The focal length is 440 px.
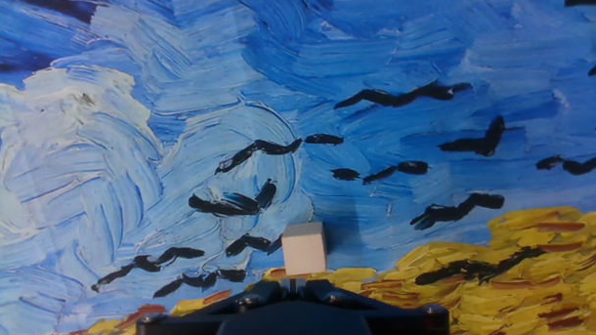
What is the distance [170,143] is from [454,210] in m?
0.224

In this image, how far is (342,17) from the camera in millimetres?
315

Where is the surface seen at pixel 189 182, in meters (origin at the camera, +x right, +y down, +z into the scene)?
(-0.086, 0.012, 0.348)

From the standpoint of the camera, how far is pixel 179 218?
0.354 metres

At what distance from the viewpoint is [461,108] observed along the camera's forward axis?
320 millimetres

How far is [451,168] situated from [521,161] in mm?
49

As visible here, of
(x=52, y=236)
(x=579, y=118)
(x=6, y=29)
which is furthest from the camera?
(x=52, y=236)

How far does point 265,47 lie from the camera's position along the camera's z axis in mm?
324

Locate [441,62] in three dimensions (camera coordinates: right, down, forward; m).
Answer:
(0.102, -0.075, 0.315)

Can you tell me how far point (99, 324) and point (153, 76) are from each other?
0.703ft

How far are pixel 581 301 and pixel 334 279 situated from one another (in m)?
0.191

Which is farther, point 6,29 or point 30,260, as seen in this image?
point 30,260

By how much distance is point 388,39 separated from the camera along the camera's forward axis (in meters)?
0.315

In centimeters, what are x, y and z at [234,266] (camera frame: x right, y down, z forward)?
(-5.2, 8.0, 35.8)

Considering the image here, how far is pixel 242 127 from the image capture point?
0.336m

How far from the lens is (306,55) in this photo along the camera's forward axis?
0.322 meters

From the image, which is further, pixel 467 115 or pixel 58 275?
pixel 58 275

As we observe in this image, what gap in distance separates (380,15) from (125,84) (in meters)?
0.197

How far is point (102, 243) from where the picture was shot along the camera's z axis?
0.363 m

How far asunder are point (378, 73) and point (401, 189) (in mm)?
89

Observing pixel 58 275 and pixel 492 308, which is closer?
pixel 492 308

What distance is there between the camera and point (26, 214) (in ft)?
1.194

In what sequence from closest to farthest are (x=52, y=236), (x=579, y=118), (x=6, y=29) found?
(x=579, y=118) < (x=6, y=29) < (x=52, y=236)
